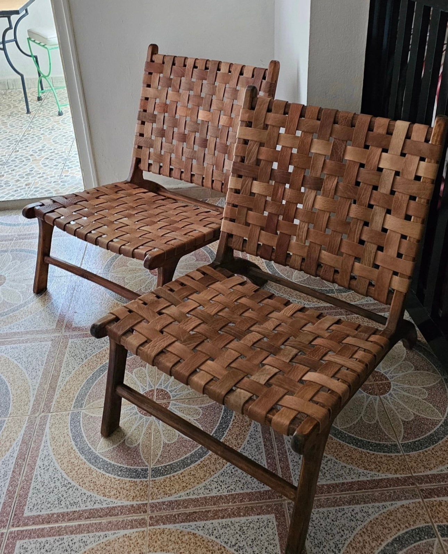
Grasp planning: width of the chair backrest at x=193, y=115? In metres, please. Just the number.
0.5

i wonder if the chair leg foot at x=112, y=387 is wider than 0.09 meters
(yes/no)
no

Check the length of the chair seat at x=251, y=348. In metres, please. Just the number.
0.7

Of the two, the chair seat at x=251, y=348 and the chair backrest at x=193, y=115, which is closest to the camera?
chair seat

